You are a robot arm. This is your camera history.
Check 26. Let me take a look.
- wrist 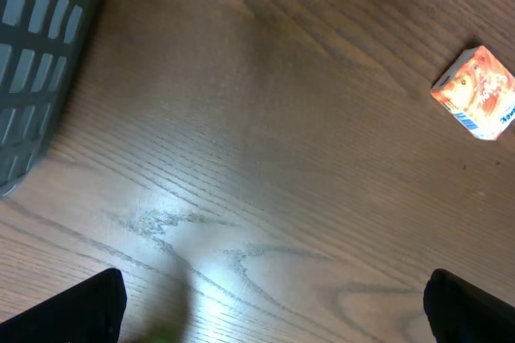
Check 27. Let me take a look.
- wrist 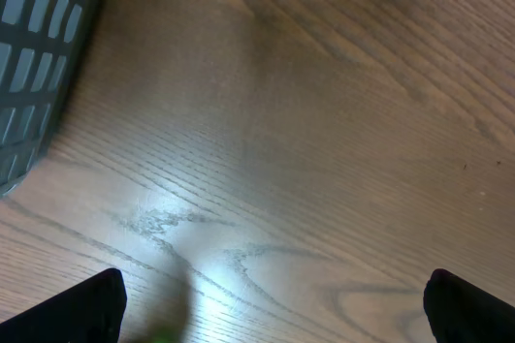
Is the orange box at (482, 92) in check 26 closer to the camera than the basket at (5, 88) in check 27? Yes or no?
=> No.
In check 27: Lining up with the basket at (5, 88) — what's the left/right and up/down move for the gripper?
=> 6 inches left / 2 inches up.
